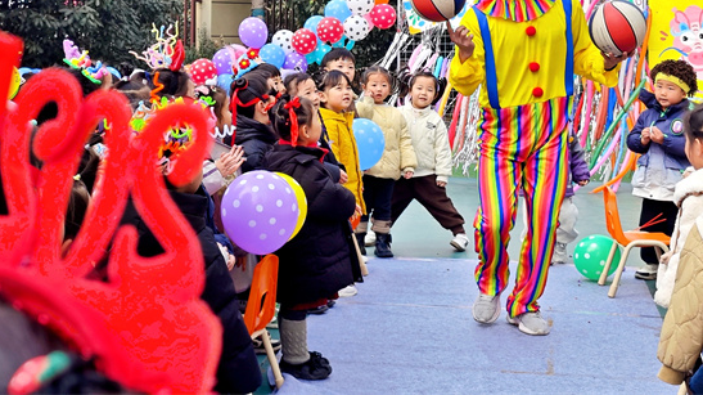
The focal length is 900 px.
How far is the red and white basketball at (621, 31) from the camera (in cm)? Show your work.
Edge pixels: (588, 27), (646, 27)
Physical span ≈ 26.1 cm
Span in pixels = 646 - 588 = 58 px
Distance from the camera = focal length × physical span / span in pixels = 900 × 26.1 / 58 = 405.0 cm
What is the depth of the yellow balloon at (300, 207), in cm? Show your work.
Edge pixels: (277, 171), (290, 240)
Physical span ≈ 27.2 cm
Span in pixels = √((290 - 277)² + (240 - 171)²) = 70 px
Distance from the camera = focal length × physical span / span in pixels = 900 × 27.2 / 70 = 349.7 cm
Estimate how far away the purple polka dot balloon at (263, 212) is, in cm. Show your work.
Edge pixels: (220, 212), (306, 212)
Physical span ≈ 31.7 cm
Span in pixels = 306 - 220 = 86 px
Distance from the camera = focal length × physical span / span in pixels = 900 × 31.7 / 86 = 331.7 cm
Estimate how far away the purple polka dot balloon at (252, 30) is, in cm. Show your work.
Edge pixels: (252, 16), (253, 47)
Physical span ≈ 30.7 cm
Span in pixels = √((253 - 252)² + (47 - 16)²) = 31 px
Distance from the camera = focal length × physical span / span in pixels = 900 × 30.7 / 31 = 891.3 cm
